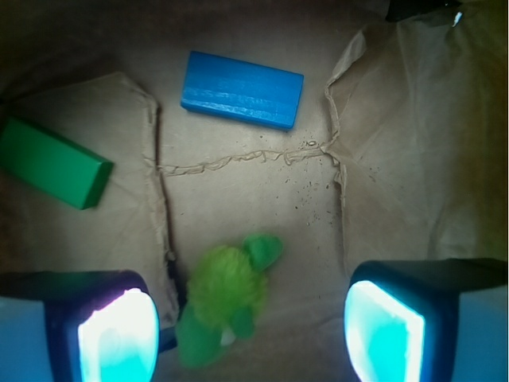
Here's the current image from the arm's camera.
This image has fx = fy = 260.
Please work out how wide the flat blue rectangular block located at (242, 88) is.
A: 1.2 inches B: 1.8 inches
A: 1.2 inches

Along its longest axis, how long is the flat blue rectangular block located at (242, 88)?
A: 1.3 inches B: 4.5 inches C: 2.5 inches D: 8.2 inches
C: 2.5 inches

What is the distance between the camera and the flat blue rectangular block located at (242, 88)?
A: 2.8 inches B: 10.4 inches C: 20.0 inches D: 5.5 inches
D: 5.5 inches

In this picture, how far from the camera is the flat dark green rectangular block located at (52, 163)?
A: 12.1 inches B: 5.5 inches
B: 5.5 inches

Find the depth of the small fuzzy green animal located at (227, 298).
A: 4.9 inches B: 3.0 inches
A: 4.9 inches

